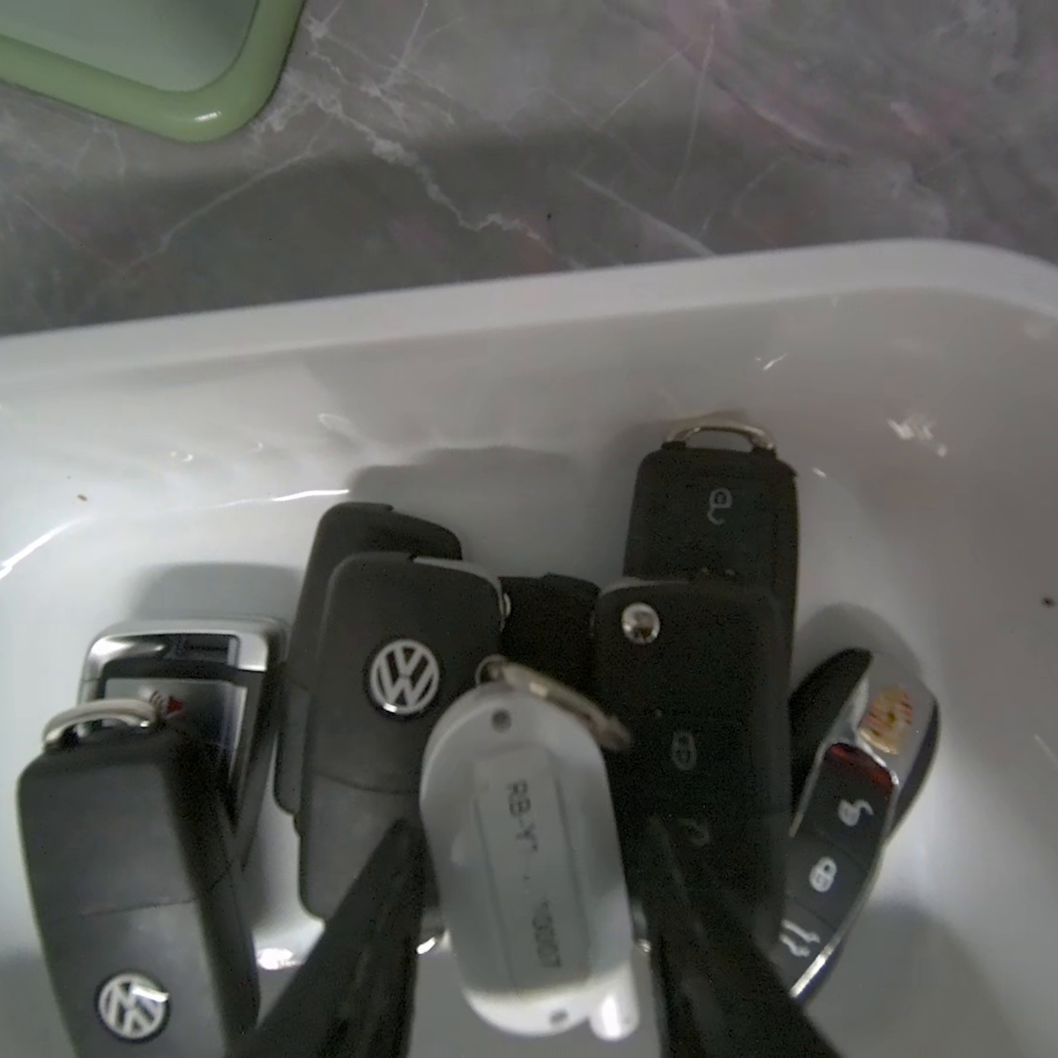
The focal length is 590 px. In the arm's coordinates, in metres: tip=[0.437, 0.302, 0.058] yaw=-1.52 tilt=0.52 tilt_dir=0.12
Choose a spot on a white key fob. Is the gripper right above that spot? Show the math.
White key fob: at (523, 842)
Spot straight below the gripper: (516, 854)
Offset right in the picture ≈ 0.001 m
Offset up in the picture ≈ 0.008 m
Picture right, in the arm's axes = (cos(yaw), sin(yaw)) = (cos(-1.52), sin(-1.52)) = (0.051, -0.999)
Picture up, in the arm's axes = (-sin(yaw), cos(yaw)) = (0.999, 0.051)
Move = offset right × picture right + offset up × picture up = 0.001 × (0.051, -0.999) + 0.008 × (0.999, 0.051) = (0.008, -0.001) m
New position = tip + move = (0.437, 0.302) + (0.008, -0.001) = (0.445, 0.301) m
Length of the move = √(0.008² + (-0.001)²) = 0.008 m
Lined up (within 0.02 m)? 0.008 < 0.02, so yes
